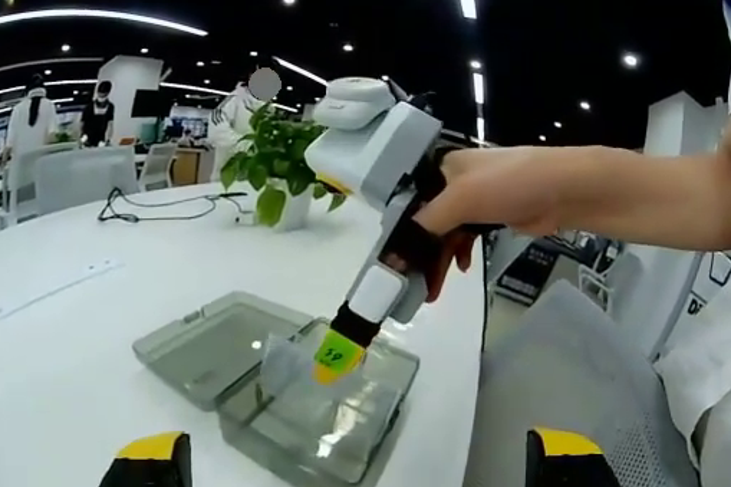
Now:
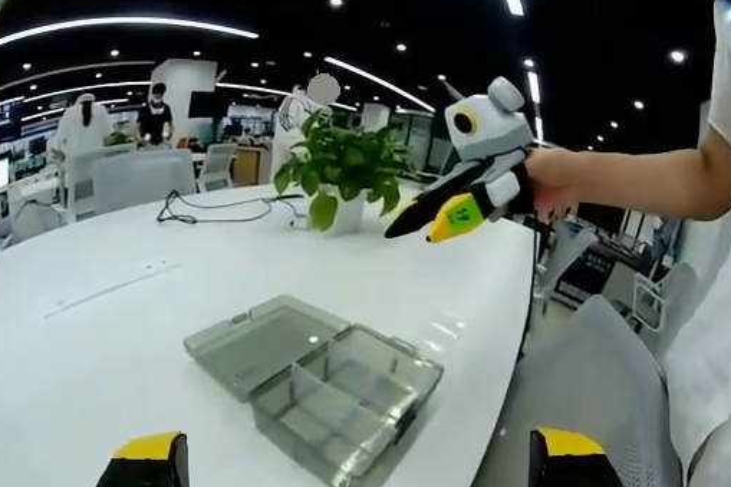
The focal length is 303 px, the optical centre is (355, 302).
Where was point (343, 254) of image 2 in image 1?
[293, 250]
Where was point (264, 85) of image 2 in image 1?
[207, 85]
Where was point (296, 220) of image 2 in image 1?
[241, 216]
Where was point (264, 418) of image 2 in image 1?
[233, 426]
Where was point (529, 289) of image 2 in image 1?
[482, 283]
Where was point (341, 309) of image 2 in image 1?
[299, 304]
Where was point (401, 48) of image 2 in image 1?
[347, 48]
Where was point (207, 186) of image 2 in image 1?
[147, 187]
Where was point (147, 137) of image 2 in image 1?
[86, 140]
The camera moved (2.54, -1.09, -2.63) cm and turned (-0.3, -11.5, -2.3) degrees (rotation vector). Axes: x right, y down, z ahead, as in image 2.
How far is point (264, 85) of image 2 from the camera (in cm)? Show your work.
In image 1: (207, 85)
Lens distortion: too large to triangulate
Depth by eye ~ 443.2 cm
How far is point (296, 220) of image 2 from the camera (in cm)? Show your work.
In image 1: (241, 216)
Lens distortion: too large to triangulate
Depth by eye ~ 82.0 cm
